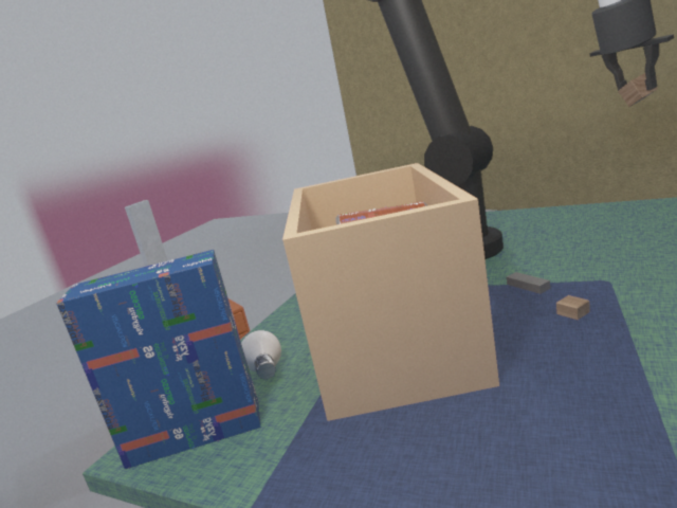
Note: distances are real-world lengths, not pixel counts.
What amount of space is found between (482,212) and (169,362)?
0.64m

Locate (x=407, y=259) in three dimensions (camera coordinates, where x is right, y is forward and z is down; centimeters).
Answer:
(7.2, 50.6, 0.6)

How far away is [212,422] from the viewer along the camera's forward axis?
55.7 cm

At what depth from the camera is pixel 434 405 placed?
1.793 feet

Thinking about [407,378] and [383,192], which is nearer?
[407,378]

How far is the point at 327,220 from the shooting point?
0.78 metres

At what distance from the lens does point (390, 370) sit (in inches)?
21.42

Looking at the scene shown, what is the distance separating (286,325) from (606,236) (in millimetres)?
616

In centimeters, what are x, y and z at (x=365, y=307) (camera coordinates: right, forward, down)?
(2.9, 52.0, 5.7)

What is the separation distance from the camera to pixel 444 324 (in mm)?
530

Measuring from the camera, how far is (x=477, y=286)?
51.9cm

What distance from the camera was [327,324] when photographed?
524 mm

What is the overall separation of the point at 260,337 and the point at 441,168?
1.511 feet

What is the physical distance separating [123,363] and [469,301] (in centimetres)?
37.4

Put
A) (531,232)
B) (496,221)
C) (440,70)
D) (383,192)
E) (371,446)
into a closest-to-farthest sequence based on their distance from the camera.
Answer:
(371,446) < (383,192) < (440,70) < (531,232) < (496,221)

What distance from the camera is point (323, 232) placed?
493mm

